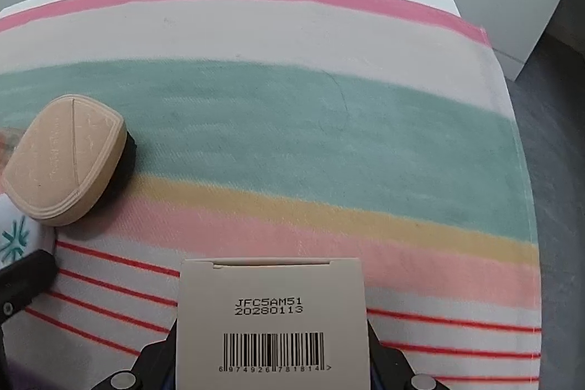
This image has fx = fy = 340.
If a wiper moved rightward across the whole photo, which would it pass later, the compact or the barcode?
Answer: the barcode
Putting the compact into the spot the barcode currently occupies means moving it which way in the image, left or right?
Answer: right
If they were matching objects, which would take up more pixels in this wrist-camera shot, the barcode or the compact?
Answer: the barcode
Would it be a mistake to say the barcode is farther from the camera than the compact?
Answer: yes
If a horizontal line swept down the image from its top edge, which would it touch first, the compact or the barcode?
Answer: the compact
